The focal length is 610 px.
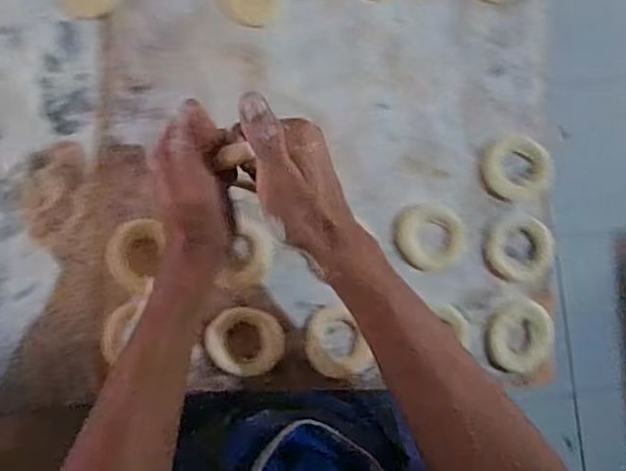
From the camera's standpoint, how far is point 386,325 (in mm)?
410

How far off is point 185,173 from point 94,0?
0.251 meters

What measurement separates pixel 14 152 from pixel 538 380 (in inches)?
20.13

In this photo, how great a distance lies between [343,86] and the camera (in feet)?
1.845

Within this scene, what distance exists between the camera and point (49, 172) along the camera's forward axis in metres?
0.534

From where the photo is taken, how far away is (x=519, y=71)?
578 millimetres

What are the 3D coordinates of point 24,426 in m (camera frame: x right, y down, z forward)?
(-0.241, 0.160, 0.517)

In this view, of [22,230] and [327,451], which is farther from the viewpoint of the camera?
[22,230]

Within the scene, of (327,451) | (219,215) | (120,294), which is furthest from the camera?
(120,294)

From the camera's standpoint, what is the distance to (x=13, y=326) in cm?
52.4

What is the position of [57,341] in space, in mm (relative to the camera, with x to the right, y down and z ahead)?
(-217, 90, 524)

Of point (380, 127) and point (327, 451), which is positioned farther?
point (380, 127)

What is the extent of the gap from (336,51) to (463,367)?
1.023ft

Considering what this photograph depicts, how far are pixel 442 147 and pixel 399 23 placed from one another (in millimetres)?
123

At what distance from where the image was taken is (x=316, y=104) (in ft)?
1.834

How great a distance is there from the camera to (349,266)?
15.88 inches

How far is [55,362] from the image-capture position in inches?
20.59

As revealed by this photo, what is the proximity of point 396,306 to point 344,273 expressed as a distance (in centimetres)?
4.2

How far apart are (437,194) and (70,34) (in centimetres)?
36.1

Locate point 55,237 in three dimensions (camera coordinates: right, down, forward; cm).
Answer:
(-22.3, 0.2, 53.1)

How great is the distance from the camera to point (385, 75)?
22.27 inches

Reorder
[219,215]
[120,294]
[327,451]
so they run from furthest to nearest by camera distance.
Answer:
[120,294] → [327,451] → [219,215]

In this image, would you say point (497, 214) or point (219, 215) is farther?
point (497, 214)
